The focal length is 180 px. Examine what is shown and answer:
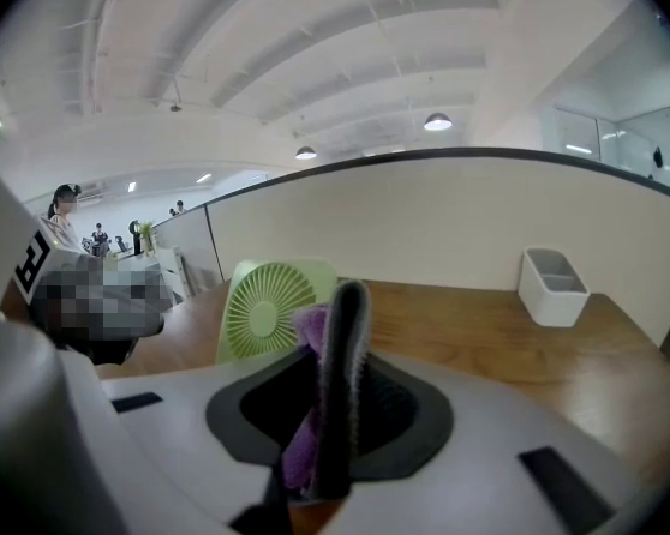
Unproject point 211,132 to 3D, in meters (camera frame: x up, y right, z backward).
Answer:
(2.902, -2.703, -2.875)

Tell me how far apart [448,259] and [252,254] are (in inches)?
22.89

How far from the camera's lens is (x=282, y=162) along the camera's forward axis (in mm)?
4562

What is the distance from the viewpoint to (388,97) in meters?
3.04

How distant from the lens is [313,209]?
0.42m

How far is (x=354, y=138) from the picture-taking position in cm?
474.6

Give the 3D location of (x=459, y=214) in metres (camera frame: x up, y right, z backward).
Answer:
(0.097, 0.231, -0.286)

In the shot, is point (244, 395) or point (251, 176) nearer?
point (244, 395)

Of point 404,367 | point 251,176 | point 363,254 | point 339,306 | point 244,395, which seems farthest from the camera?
point 251,176

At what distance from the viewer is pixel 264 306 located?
0.17 metres

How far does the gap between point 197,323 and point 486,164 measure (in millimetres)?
630

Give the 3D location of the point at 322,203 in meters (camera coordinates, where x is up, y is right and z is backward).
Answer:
(0.152, -0.030, -0.410)

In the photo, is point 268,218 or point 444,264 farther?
point 268,218

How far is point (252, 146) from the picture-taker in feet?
12.30

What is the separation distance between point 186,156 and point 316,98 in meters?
3.09

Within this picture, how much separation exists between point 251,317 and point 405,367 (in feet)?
0.50

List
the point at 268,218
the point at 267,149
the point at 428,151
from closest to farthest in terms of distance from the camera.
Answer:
the point at 428,151
the point at 268,218
the point at 267,149

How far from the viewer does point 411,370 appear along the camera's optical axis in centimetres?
7.2

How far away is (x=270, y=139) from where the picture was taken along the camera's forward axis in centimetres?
408.1

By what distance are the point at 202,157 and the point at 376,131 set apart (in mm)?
4578

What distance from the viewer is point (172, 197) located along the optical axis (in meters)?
3.63

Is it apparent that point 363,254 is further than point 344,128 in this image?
No

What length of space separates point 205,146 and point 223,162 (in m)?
0.53
